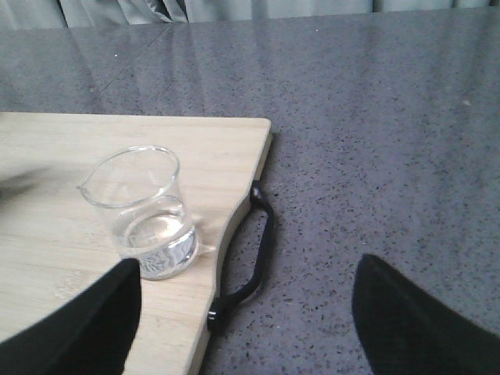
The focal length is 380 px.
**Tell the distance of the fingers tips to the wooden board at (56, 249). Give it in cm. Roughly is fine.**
Around 18 cm, I'd say.

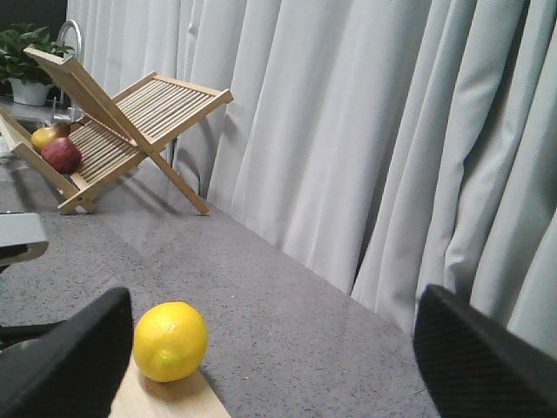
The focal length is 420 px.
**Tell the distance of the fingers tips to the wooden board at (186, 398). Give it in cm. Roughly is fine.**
Around 29 cm, I'd say.

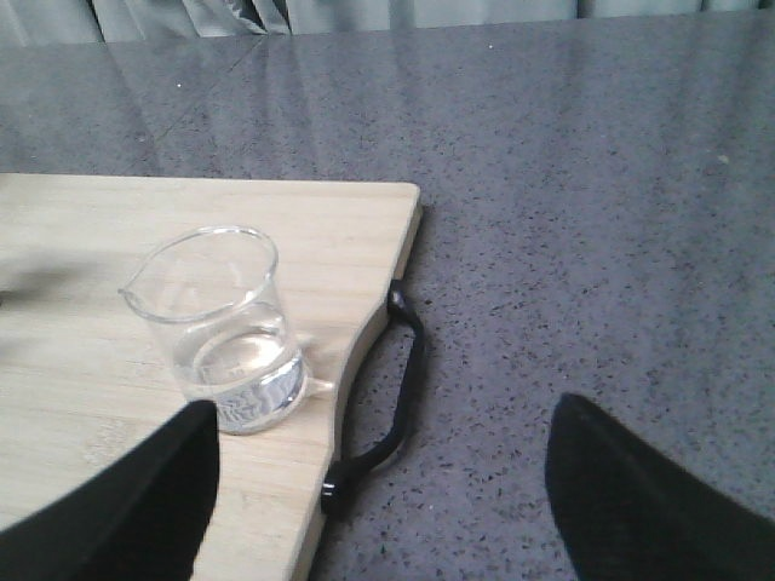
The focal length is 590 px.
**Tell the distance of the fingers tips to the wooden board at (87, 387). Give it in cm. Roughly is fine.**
Around 18 cm, I'd say.

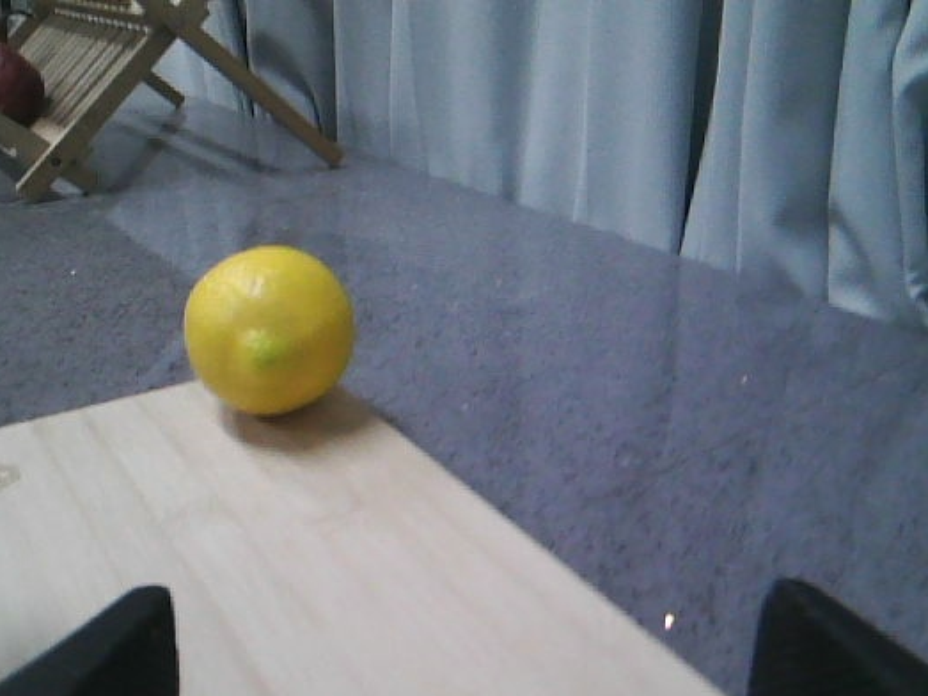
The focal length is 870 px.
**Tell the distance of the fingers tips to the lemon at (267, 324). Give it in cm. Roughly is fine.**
Around 22 cm, I'd say.

